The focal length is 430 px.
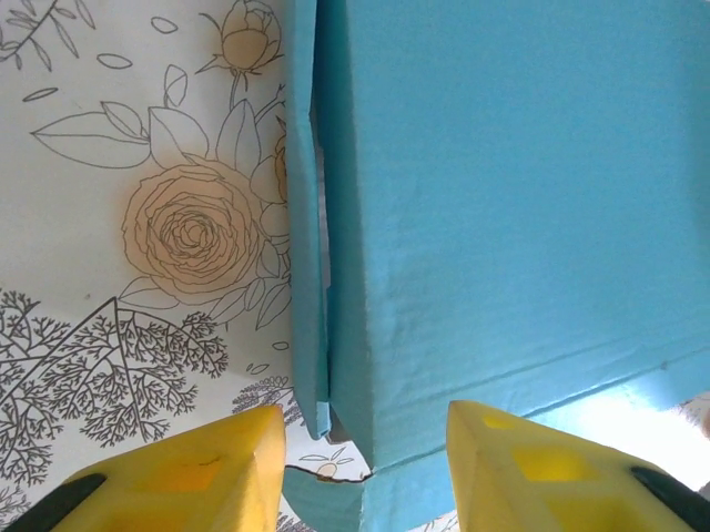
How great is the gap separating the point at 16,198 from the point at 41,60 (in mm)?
34

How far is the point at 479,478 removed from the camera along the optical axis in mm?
70

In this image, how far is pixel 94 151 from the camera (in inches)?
4.37

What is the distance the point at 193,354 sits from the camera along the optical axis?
0.134 meters

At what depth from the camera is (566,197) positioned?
139 mm

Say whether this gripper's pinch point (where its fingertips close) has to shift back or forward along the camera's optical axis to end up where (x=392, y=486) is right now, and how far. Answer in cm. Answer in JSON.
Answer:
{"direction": "forward", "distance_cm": 2.4}

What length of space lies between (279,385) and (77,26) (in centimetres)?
11.6

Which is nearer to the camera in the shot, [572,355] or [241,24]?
[241,24]

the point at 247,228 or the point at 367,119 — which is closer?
the point at 367,119

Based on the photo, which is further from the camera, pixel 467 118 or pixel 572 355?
pixel 572 355

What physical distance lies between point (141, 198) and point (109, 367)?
5.0 centimetres

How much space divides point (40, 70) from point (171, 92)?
29 mm

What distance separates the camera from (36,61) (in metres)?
0.102

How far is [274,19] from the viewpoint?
0.399ft

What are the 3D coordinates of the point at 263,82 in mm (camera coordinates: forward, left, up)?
(124, 28, 53)

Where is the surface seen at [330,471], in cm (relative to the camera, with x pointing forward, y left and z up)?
(16.7, 1.1, -7.9)

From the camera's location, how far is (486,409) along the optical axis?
86 millimetres

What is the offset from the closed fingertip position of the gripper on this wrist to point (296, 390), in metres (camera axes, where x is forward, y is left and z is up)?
(0.054, 0.023, -0.008)

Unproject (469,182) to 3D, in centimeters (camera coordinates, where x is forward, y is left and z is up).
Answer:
(12.0, -3.1, 2.3)

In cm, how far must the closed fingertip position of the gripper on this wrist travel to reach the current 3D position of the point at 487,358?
4.9

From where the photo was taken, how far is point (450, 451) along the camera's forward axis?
0.090m

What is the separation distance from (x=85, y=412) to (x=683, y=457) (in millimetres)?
349

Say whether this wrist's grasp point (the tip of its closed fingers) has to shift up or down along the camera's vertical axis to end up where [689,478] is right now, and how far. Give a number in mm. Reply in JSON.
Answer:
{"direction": "down", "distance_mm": 113}

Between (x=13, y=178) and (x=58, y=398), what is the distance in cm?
6.1

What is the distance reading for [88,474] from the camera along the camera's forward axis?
0.213ft
